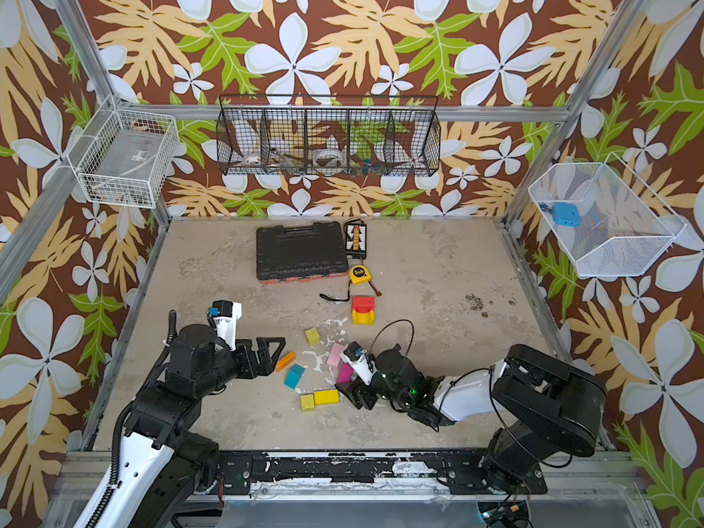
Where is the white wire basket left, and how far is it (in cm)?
(124, 156), 87.3 cm
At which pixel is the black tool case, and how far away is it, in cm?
(317, 251), 108.8 cm
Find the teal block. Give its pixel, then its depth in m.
(295, 372), 0.878 m
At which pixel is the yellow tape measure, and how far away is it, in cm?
(359, 274), 104.9 cm
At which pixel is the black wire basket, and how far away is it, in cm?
(265, 135), 98.8 cm
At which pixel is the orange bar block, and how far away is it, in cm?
(289, 359), 89.5 cm
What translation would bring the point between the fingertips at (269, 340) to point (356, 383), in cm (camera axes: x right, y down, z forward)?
18.4, 10.5, 4.8
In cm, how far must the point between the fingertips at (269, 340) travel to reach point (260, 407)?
21.8
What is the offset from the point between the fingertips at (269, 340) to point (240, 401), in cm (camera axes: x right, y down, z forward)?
-8.4, 17.3, 11.3
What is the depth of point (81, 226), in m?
0.838
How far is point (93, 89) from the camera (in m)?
0.880
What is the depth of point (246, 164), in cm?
96.1
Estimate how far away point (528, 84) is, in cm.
91.0
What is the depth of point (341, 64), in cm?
86.5
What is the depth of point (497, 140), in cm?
102.9
